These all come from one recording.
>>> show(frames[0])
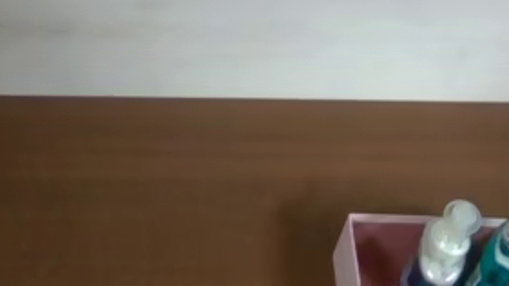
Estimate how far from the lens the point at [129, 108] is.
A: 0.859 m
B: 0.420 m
A
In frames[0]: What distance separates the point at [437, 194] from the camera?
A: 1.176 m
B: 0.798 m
B
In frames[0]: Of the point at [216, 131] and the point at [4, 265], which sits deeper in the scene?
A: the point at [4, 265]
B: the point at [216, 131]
B
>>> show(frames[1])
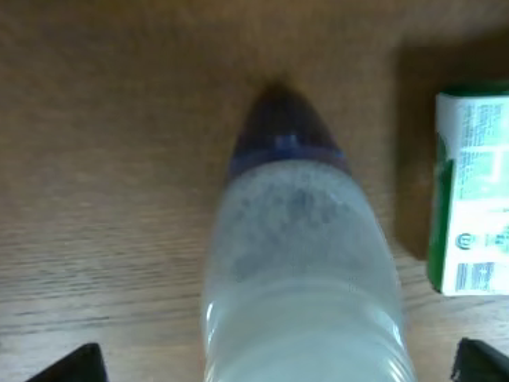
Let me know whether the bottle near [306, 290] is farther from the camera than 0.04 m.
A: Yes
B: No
A
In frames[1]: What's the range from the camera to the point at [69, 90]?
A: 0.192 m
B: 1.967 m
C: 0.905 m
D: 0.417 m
A
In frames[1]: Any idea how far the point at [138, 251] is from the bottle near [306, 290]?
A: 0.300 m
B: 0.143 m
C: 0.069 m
B
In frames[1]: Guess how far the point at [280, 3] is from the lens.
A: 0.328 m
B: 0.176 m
B
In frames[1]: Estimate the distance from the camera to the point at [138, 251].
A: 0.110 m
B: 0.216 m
B
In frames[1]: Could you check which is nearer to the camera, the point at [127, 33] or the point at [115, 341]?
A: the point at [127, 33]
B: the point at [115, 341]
A
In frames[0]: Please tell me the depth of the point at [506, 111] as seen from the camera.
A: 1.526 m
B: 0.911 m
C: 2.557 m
B
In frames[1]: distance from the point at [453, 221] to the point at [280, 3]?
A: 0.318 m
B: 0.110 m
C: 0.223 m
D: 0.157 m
B
